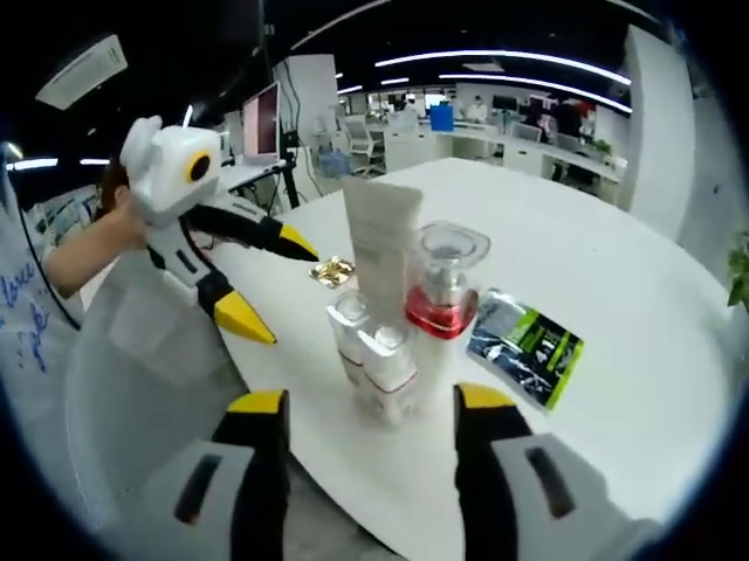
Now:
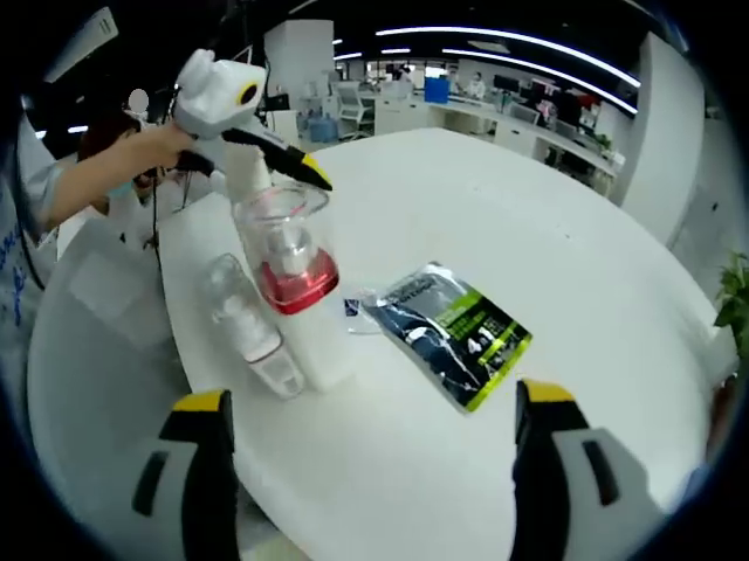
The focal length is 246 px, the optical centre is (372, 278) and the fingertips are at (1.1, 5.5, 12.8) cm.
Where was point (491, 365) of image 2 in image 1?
[557, 370]
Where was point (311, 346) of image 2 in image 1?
[445, 368]
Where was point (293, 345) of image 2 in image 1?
[425, 371]
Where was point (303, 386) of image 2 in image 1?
[413, 409]
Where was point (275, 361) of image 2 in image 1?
[407, 389]
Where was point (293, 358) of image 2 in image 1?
[417, 384]
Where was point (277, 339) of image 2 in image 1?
[415, 368]
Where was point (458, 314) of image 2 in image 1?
[524, 331]
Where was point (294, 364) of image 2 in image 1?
[416, 389]
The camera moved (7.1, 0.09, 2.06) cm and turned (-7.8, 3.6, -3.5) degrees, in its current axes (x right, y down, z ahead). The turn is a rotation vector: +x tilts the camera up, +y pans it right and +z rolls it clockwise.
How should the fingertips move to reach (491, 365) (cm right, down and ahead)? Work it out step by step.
In image 1: (557, 370)
Lens distortion: too large to triangulate
Estimated depth ≈ 20.4 cm
Right of the camera ≈ 11.3 cm
Down from the camera ≈ 8.3 cm
Offset = (right, down, depth) - fingertips = (11.3, 8.3, 20.4) - (1.1, 5.5, 12.8) = (10.2, 2.8, 7.6) cm
Would the fingertips close on that exact spot? no
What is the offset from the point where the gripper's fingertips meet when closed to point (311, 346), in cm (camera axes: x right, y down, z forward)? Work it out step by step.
In image 1: (445, 368)
Lens distortion: too large to triangulate
Estimated depth ≈ 13.5 cm
Right of the camera ≈ -3.5 cm
Down from the camera ≈ 3.9 cm
Offset = (right, down, depth) - fingertips = (-3.5, 3.9, 13.5) - (1.1, 5.5, 12.8) = (-4.6, -1.6, 0.7) cm
Would the fingertips close on that exact spot? maybe
